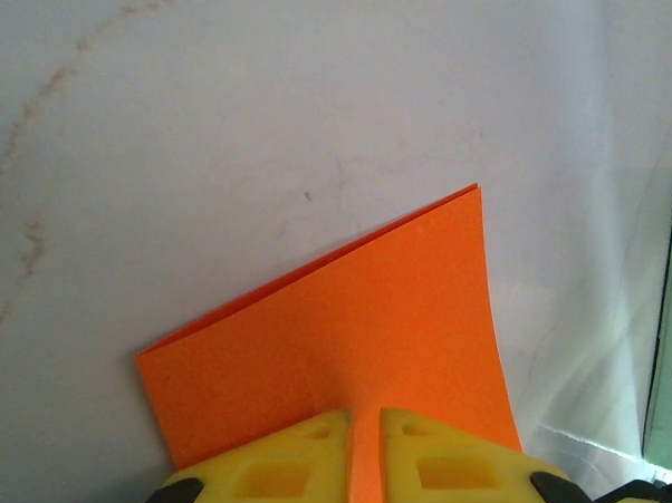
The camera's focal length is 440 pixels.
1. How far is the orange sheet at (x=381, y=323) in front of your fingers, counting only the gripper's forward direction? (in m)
0.017 meters
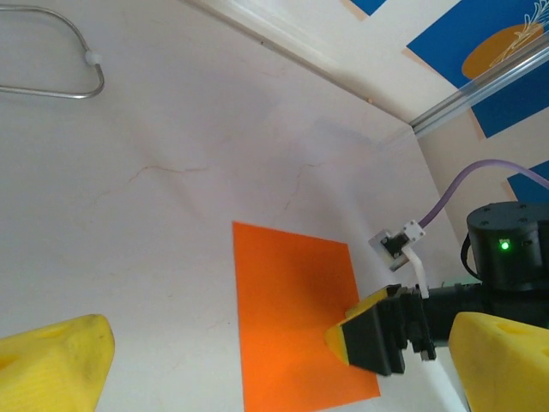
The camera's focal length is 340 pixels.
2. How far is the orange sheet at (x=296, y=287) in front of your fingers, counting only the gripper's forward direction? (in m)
0.244 meters
